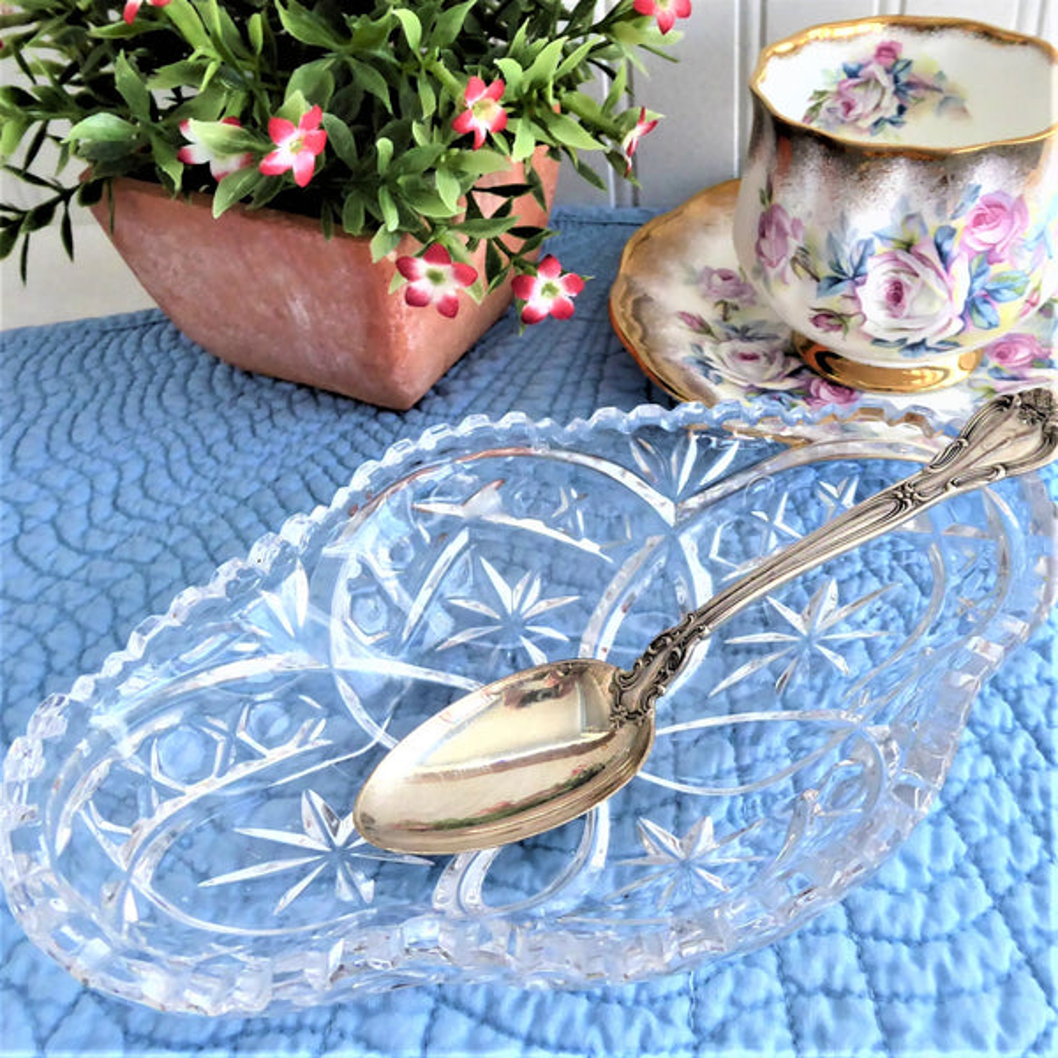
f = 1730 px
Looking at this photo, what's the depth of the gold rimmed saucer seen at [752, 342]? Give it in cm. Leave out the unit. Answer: 41.2
